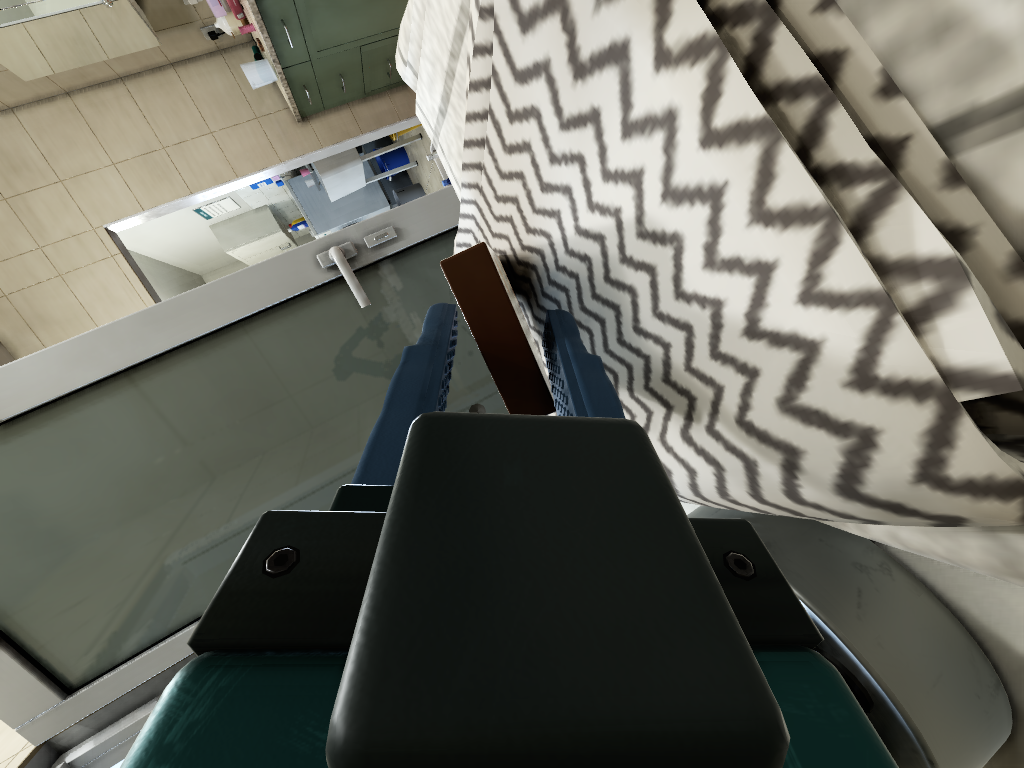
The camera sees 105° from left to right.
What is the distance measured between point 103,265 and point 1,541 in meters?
2.195

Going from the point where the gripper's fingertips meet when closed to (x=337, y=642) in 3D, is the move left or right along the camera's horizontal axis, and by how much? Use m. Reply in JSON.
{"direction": "left", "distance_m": 0.016}

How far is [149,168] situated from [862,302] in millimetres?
3262

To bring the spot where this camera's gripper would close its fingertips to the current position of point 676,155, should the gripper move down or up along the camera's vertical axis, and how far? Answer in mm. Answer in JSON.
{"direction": "up", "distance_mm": 31}

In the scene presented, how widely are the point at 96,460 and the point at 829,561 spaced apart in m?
1.149

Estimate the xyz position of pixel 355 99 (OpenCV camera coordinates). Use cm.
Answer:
(-99.2, -180.3, 248.3)

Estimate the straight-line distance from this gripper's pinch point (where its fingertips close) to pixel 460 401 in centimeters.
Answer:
85.5

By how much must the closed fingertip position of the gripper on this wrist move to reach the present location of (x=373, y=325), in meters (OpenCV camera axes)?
(-0.317, -0.111, 0.743)

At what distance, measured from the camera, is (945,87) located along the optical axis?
7.5 cm

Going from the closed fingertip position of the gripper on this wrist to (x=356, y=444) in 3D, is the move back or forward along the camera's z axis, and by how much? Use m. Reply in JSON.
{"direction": "forward", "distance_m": 0.776}

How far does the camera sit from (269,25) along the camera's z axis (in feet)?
5.637

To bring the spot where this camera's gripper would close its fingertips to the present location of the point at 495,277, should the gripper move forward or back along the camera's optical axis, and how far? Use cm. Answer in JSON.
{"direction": "back", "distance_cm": 3.5}

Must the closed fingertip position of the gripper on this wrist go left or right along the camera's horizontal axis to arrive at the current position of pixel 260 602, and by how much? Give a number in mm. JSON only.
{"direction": "left", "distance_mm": 27}

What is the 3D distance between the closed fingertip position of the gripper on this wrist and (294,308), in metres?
0.841

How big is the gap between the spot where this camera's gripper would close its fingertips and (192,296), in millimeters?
885

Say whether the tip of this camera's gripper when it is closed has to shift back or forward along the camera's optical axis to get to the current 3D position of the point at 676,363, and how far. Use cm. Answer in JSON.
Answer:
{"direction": "back", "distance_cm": 3.3}

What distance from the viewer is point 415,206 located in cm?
87.9

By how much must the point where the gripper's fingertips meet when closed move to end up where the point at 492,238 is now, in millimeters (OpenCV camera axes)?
(-6, -55, 48)

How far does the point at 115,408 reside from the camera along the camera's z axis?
0.779 m

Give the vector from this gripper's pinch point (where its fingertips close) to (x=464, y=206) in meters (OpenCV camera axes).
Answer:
(-0.023, -0.077, 0.059)
